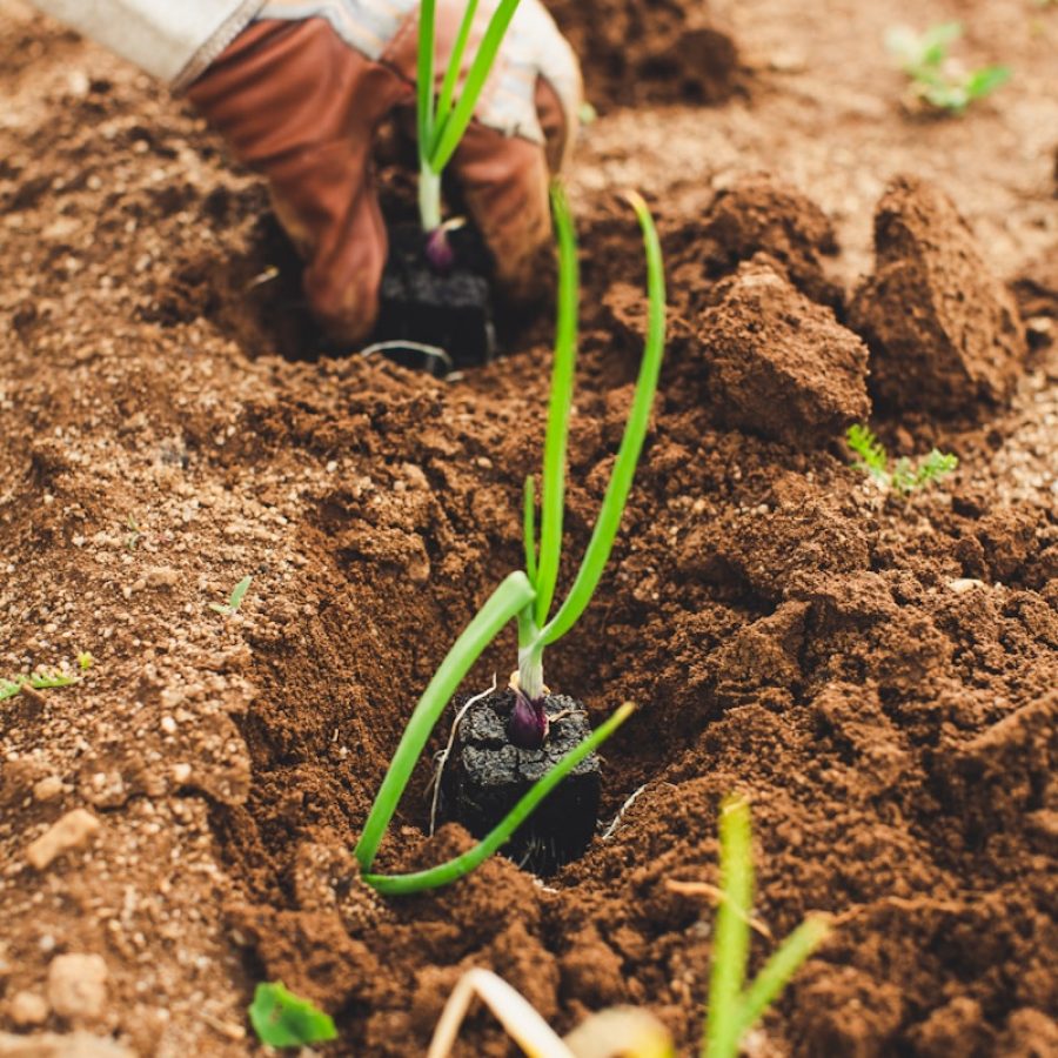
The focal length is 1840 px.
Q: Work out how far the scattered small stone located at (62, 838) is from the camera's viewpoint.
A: 45.0 centimeters
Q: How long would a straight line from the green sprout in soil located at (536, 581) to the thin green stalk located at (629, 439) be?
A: 4.9 centimeters
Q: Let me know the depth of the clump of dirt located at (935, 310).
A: 57.2 centimeters
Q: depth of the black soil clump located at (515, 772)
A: 49.0 centimeters
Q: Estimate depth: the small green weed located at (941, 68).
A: 78.9 centimeters
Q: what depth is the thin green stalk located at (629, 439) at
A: 43.0 centimeters
